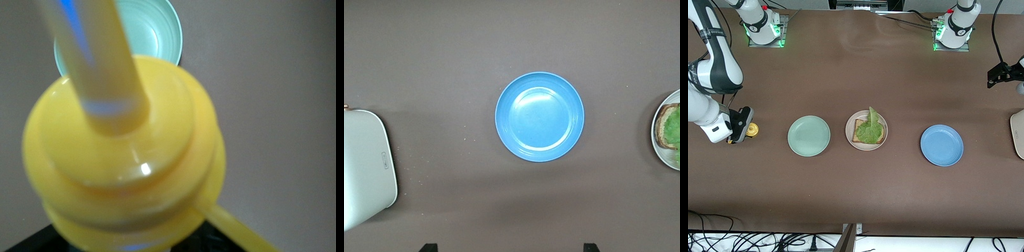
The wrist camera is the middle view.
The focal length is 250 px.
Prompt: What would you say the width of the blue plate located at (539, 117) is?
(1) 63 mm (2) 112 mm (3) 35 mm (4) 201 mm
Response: 4

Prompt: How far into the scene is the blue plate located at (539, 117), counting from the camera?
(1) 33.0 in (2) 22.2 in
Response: 2

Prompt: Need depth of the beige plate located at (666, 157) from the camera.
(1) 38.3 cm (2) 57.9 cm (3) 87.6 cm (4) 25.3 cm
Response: 2

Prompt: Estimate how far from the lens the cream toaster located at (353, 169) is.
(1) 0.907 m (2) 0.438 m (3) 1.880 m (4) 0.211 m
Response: 2

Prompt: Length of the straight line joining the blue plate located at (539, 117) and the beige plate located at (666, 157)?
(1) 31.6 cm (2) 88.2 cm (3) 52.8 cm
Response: 1

